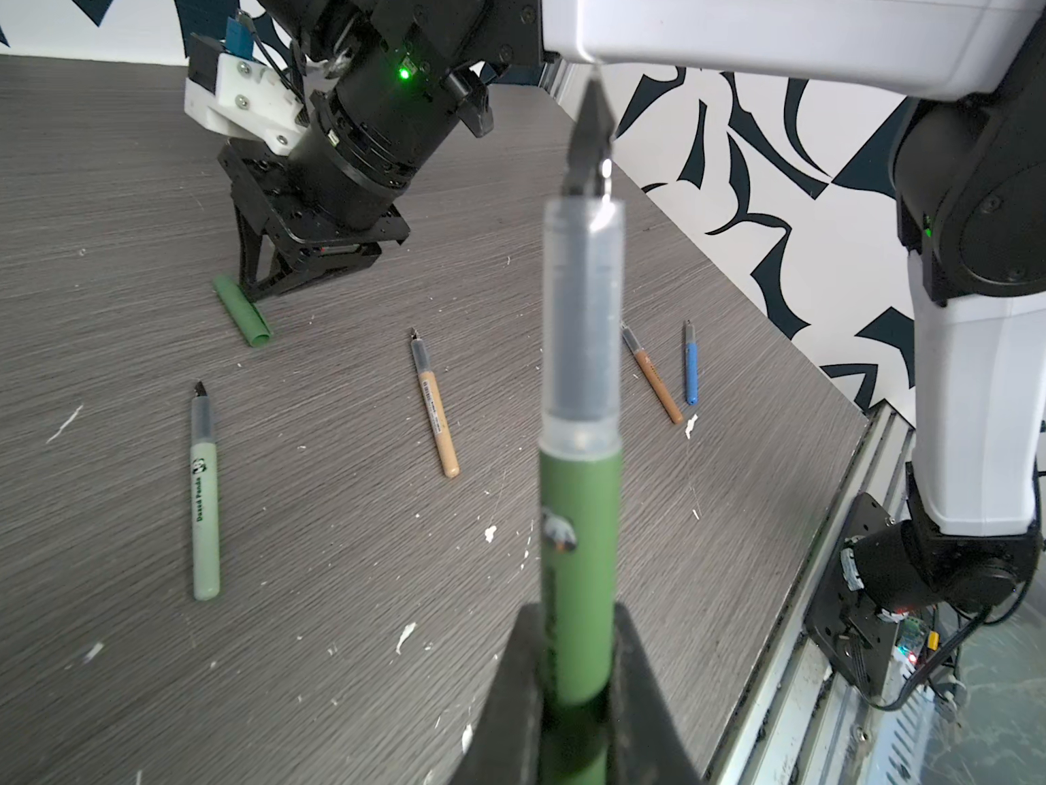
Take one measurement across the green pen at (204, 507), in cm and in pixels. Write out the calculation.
Physical span: about 12.2 cm
Opposite edges: (201, 381), (207, 599)
Apparent span = sqrt((207 - 201)^2 + (599 - 381)^2) = 218 px
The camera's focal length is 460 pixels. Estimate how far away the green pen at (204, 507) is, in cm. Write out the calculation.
Distance = focal length * physical span / apparent span = 460 * 12.2 / 218 = 25.7 cm
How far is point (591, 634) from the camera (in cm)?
6.5
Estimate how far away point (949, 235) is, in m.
0.204
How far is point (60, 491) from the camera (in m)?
0.232
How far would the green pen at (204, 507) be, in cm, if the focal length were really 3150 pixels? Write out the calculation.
Distance = focal length * physical span / apparent span = 3150 * 12.2 / 218 = 176.3 cm
